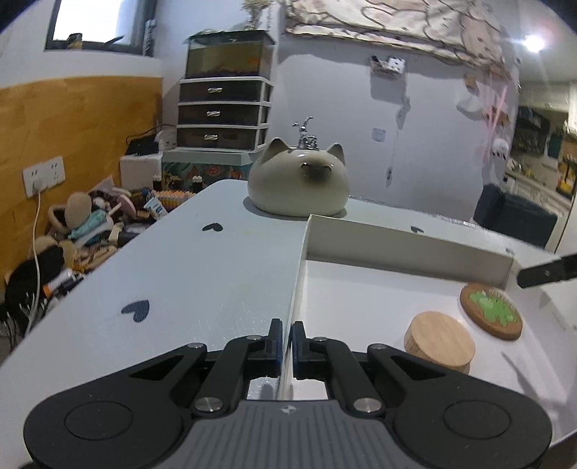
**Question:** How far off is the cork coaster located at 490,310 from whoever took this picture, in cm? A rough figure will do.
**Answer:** About 25 centimeters.

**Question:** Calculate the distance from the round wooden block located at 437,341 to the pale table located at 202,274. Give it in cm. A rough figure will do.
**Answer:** It comes to 24 centimeters.

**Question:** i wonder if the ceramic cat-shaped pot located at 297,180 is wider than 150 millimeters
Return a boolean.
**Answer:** false

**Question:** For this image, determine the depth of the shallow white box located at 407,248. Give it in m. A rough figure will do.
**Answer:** Approximately 0.31 meters.

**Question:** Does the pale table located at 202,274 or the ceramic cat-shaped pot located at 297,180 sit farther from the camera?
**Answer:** The ceramic cat-shaped pot is farther.

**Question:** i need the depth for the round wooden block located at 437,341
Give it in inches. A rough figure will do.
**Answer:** Close to 8 inches.

